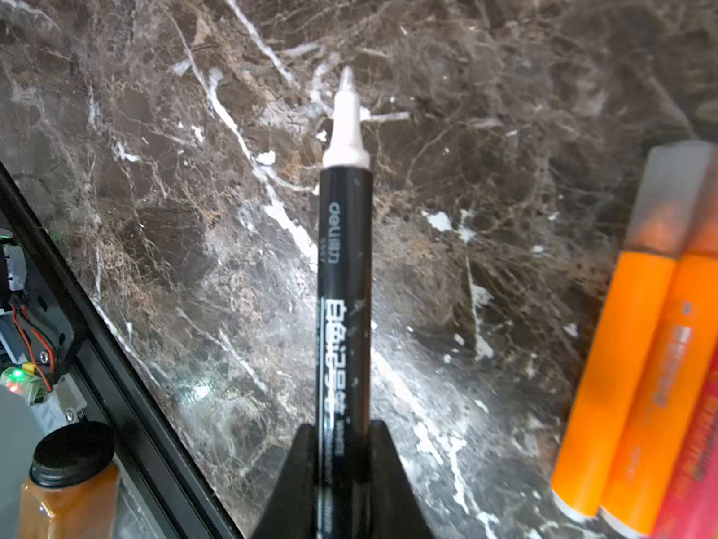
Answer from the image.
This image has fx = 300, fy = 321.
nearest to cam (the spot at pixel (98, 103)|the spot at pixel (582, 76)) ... spot at pixel (582, 76)
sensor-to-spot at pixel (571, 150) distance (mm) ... 126
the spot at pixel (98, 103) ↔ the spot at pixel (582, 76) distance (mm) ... 297
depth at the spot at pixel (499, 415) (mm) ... 139
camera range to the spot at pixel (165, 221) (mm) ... 197
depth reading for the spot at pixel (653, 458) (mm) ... 115
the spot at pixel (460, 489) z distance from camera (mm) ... 147
